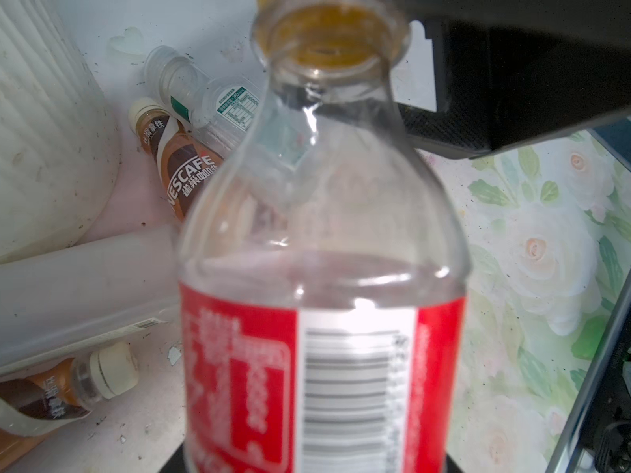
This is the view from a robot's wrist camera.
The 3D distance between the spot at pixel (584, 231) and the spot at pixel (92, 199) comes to 52.0 cm.
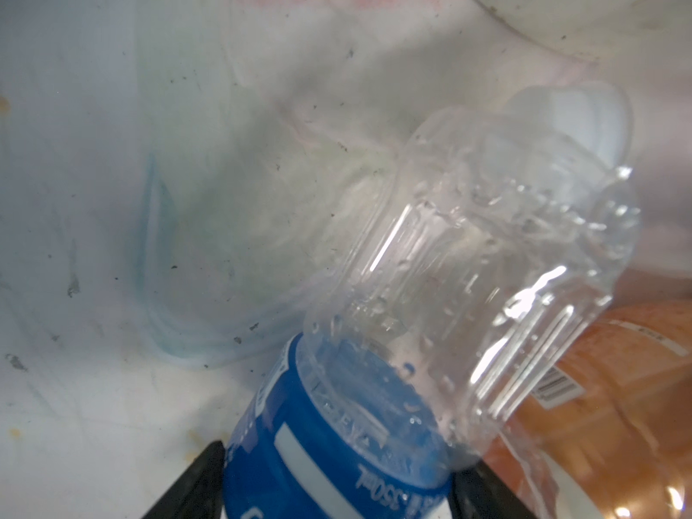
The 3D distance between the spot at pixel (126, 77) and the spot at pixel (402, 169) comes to 10.0 cm.
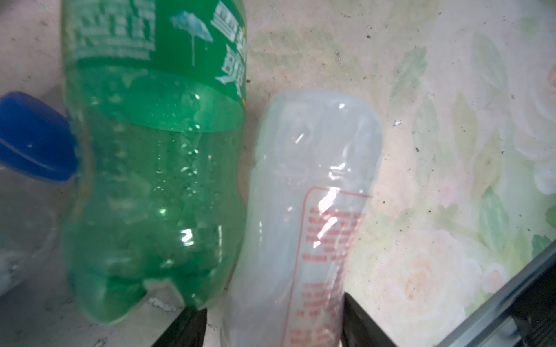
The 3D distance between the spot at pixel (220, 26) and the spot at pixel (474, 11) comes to 20.1 cm.
